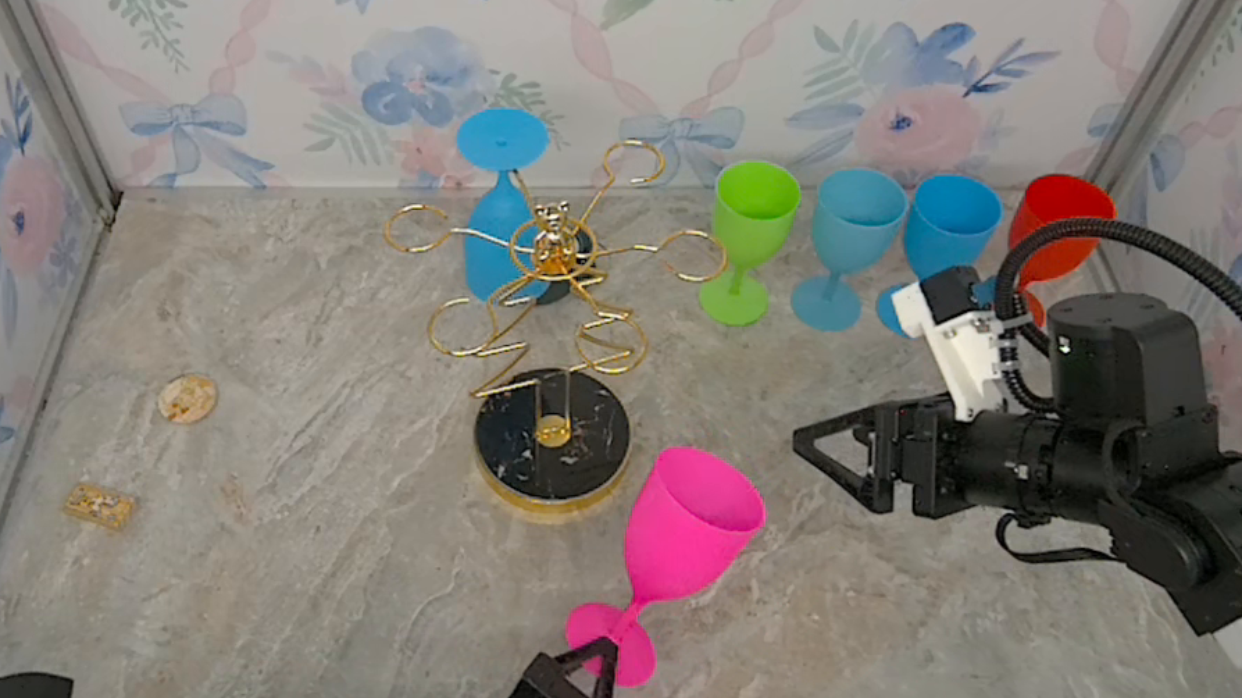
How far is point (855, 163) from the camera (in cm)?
124.3
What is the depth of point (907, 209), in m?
1.00
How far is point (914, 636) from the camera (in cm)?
90.5
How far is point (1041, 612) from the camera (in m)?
0.92
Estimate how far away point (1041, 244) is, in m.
0.57
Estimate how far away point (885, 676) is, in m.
0.88
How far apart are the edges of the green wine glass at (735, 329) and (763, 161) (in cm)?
19.8
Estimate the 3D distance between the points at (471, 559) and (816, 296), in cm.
47.9
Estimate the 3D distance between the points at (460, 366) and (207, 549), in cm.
30.2
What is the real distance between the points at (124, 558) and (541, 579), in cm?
38.1
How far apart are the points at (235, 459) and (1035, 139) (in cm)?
96.5
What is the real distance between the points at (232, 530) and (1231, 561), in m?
0.78
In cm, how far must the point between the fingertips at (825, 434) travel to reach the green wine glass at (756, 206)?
35.4
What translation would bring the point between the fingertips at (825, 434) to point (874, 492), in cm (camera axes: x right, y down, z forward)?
0.4, 2.3, -9.0
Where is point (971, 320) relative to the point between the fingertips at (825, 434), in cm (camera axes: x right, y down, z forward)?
6.5, -7.9, -8.2
